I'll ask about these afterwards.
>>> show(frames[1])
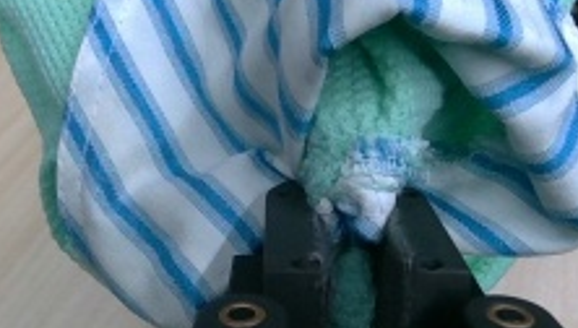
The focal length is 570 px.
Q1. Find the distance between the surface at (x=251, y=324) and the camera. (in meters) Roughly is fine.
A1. around 0.07 m

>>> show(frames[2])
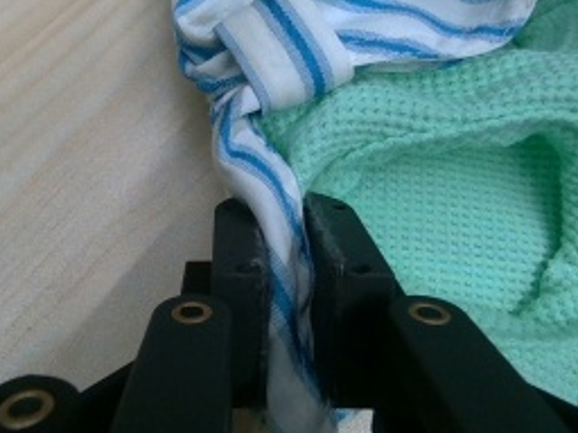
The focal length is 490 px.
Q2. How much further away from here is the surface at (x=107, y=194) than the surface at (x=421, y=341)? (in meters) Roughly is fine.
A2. around 0.05 m

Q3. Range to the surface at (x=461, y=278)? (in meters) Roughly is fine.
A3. around 0.10 m

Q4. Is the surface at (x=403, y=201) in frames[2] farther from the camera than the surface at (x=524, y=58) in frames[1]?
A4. yep

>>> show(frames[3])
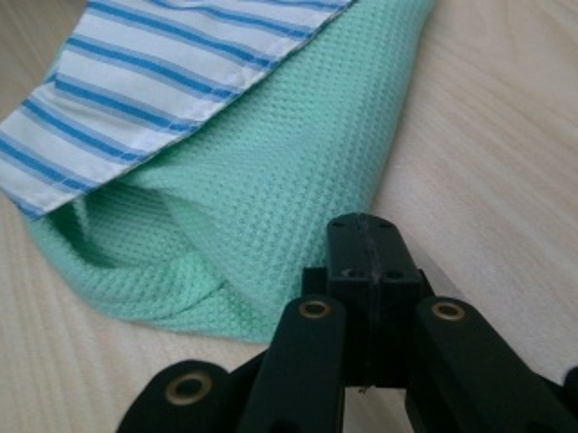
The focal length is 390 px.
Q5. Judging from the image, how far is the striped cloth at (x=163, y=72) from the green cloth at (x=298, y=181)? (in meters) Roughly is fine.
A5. around 0.05 m

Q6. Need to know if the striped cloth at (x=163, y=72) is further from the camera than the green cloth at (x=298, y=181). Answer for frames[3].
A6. yep

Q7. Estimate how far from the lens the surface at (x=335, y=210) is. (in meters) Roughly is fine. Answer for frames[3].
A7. around 0.09 m

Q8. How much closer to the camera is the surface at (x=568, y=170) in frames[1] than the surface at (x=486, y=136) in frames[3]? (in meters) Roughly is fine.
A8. 0.04 m

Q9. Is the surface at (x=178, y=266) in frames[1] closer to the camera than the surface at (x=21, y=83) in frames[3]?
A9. yep

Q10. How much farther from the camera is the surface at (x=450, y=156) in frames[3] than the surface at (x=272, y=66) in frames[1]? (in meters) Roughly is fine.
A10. 0.03 m

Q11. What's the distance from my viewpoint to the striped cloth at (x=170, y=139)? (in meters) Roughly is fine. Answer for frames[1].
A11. around 0.10 m

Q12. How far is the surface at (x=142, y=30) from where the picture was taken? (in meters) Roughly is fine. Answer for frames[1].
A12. around 0.10 m

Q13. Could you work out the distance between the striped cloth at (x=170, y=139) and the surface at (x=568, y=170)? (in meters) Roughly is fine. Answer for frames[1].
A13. around 0.06 m

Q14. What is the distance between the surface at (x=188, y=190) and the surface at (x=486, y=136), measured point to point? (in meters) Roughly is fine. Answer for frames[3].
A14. around 0.10 m

